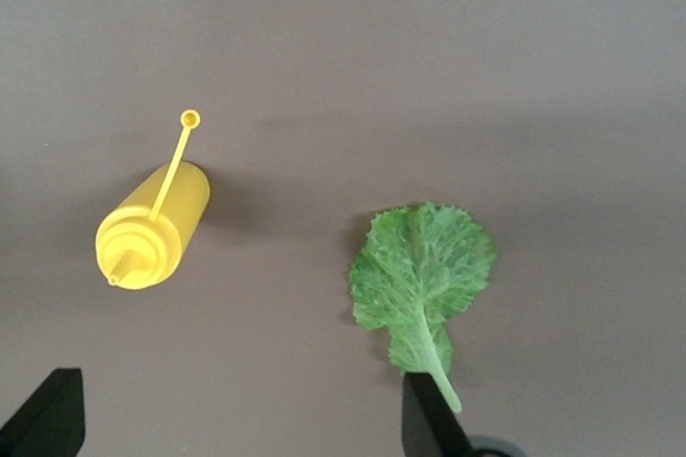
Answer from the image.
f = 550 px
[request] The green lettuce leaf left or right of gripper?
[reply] Right.
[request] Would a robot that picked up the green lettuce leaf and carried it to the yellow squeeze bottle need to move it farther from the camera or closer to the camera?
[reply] Closer.
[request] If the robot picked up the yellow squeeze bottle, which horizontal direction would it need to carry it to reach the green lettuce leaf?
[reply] Right.
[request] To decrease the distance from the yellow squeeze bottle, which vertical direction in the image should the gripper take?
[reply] Up.
